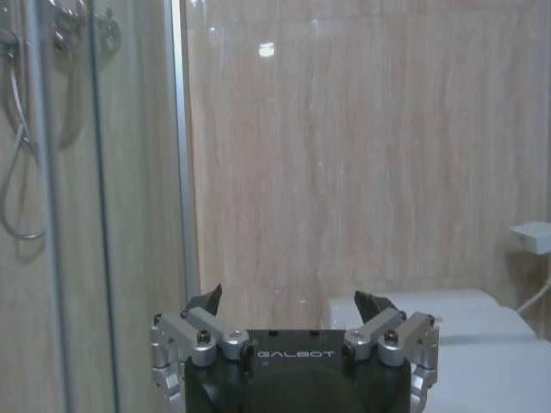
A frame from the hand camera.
1. distance camera point (222, 169)
Measure in mm. A rough figure will do.
856 mm.
2. Measure point (441, 113) to point (222, 169), straight line. Measure in mm. A rough figure will do.
668 mm.
3. how far is point (520, 94) from point (313, 274) in real life
Measure in mm. A rough figure will do.
732 mm.
